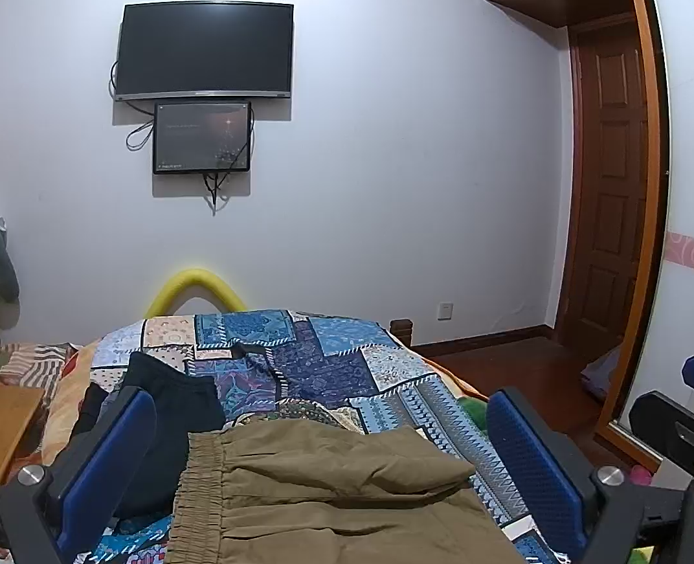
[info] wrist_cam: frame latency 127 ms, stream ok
Which is the closer of the two, the khaki pants seen at <339, 521> or the dark garment seen at <171, 424>?
Answer:
khaki pants
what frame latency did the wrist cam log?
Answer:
the log shows a frame latency of 127 ms.
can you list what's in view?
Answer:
there's a bed with a patchwork cover, khaki and dark clothes, two screens on the wall, a yellow curved tube, a wall outlet, a brown door and the blue-padded gripper fingers.
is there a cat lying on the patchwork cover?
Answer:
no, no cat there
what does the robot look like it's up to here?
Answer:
handling or folding clothes
